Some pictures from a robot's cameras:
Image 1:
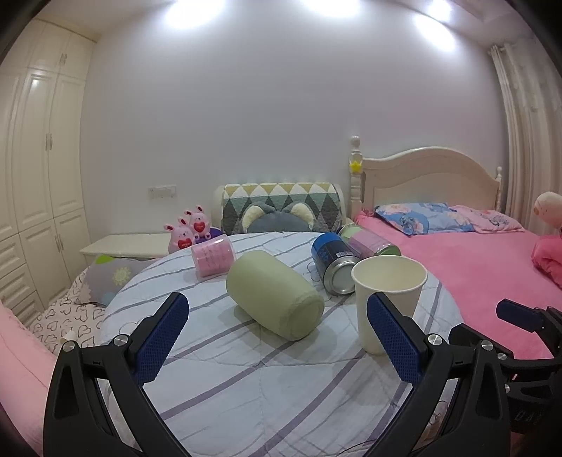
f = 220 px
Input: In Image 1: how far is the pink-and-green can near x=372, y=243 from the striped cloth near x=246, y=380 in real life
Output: 27.0 centimeters
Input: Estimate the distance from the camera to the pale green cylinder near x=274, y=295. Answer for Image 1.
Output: 20.8 centimeters
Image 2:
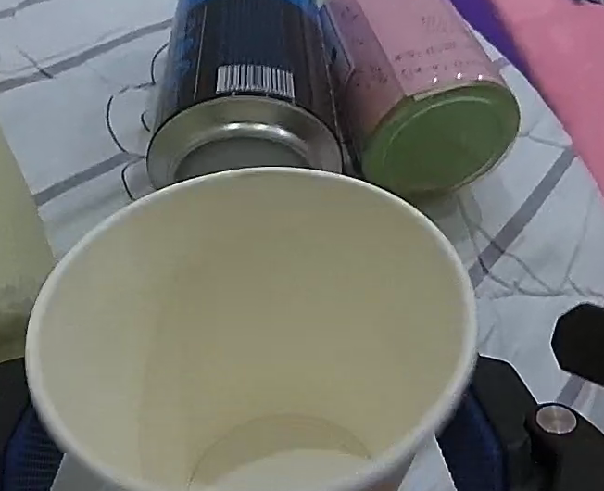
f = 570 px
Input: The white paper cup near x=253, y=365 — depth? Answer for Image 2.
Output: 13.2 centimeters
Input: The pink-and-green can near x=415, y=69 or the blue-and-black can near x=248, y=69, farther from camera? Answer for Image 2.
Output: the pink-and-green can
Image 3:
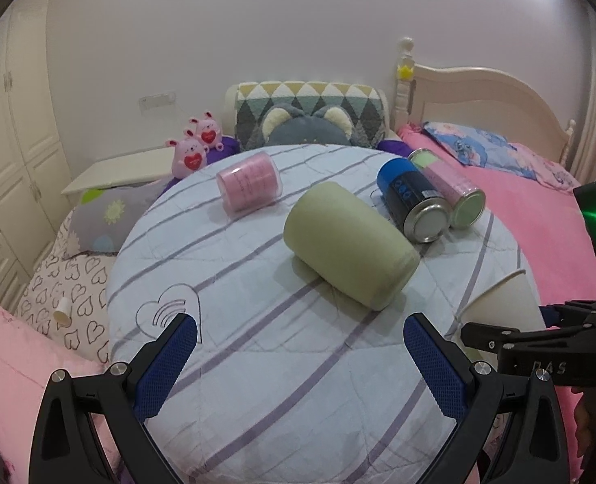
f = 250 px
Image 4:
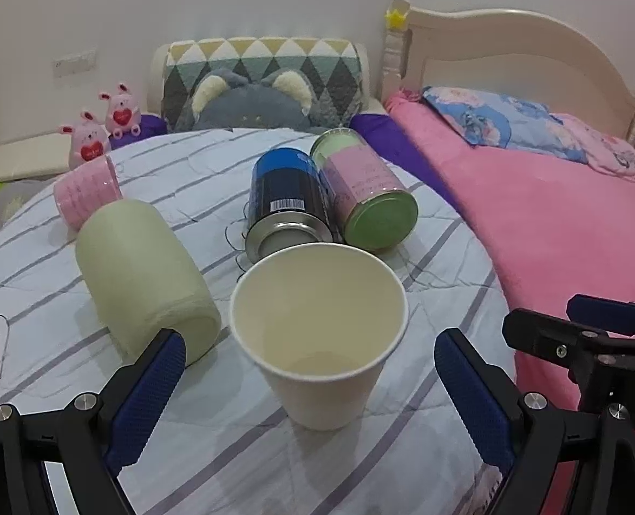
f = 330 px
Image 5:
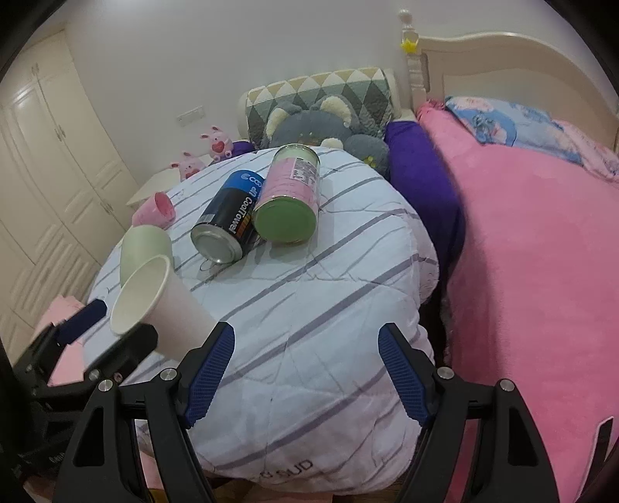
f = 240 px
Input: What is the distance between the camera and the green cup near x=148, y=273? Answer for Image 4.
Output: 16.9 centimeters
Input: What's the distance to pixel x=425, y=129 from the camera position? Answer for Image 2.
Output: 20.0 centimeters
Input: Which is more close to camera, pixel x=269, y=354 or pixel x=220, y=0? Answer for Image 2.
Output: pixel x=269, y=354
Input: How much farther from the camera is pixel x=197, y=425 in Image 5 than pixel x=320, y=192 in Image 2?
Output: 3.6 centimeters
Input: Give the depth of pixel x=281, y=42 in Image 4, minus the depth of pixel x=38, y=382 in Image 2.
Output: 85.2 centimeters
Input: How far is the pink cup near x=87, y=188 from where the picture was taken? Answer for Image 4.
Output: 25.9 centimeters
